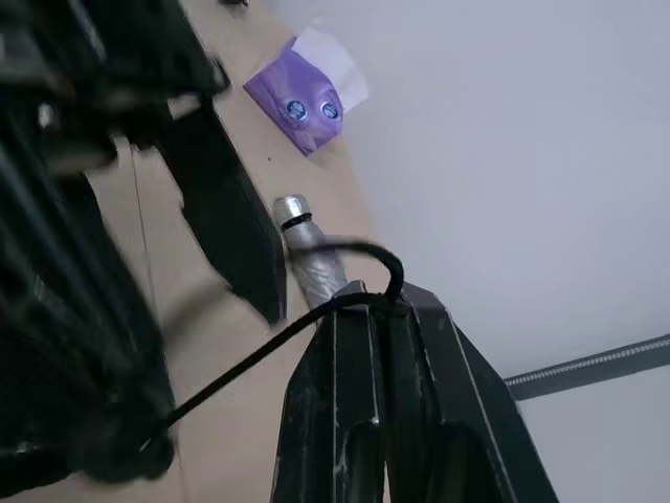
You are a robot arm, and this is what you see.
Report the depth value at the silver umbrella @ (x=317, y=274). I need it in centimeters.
39

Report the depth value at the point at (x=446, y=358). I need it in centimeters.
7

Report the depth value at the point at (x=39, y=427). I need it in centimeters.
10

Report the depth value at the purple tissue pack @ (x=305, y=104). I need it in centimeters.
47

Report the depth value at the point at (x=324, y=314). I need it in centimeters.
8

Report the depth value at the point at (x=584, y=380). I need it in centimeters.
65

